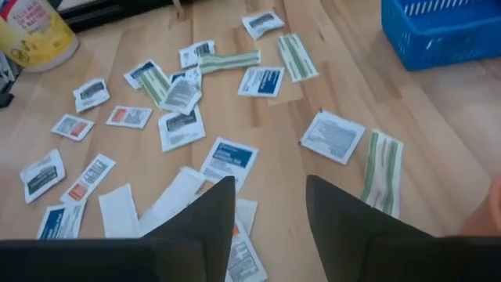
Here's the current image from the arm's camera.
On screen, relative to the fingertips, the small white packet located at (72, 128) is higher.
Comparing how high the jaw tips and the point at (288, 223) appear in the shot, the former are higher.
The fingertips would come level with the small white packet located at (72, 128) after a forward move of 230 millimetres.
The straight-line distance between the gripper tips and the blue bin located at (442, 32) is 238 millimetres.
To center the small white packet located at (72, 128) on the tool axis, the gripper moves 250 millimetres to the left and 46 millimetres down.
